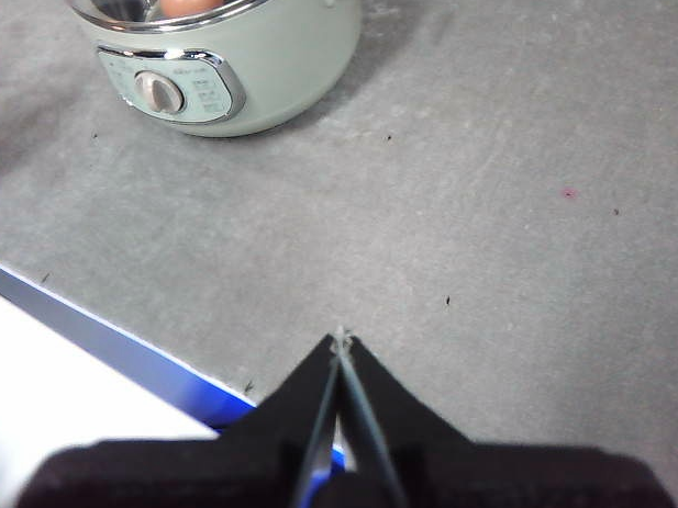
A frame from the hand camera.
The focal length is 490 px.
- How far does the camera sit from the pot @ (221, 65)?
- Maybe 14.7 inches.
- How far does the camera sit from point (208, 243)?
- Maybe 16.8 inches.
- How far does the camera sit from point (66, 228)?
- Maybe 17.9 inches.
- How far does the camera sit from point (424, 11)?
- Maybe 20.0 inches.
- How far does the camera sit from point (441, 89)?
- Maybe 18.1 inches.
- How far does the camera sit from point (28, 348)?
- Maybe 16.0 inches.
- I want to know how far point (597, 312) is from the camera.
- It's 13.7 inches away.
